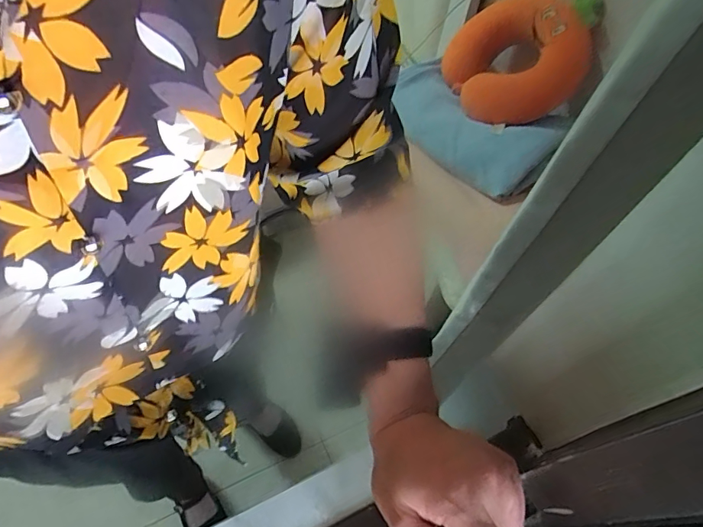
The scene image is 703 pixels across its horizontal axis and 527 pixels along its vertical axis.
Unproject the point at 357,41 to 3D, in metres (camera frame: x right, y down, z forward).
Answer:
(0.003, -0.137, 0.284)

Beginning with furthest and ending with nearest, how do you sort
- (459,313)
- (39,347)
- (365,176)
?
(459,313) > (365,176) > (39,347)

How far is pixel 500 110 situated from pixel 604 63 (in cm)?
21.5

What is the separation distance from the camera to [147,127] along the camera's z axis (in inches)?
8.46

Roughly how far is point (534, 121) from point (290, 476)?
41.36 inches

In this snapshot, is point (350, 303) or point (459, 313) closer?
point (459, 313)

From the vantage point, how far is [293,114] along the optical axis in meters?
0.30

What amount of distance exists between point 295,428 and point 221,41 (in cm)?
114.1

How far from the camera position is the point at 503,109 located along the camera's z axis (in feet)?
3.43

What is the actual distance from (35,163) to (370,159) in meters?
0.20

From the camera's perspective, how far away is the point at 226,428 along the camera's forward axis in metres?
0.45

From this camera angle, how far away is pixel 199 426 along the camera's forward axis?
0.40 metres

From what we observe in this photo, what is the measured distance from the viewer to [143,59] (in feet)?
0.64

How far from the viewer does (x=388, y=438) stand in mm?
308

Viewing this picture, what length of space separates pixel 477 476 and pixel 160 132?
0.828ft

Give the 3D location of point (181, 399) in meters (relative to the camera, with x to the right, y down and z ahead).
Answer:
(-0.144, 0.115, 0.383)

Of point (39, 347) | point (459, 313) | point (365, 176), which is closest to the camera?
point (39, 347)

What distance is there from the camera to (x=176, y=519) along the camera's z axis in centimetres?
110.9

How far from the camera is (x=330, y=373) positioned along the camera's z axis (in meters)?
1.27

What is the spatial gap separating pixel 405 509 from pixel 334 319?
102.2cm

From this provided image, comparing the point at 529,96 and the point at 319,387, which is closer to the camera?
the point at 529,96

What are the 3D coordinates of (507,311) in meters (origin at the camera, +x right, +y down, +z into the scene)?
(0.222, 0.068, 0.662)
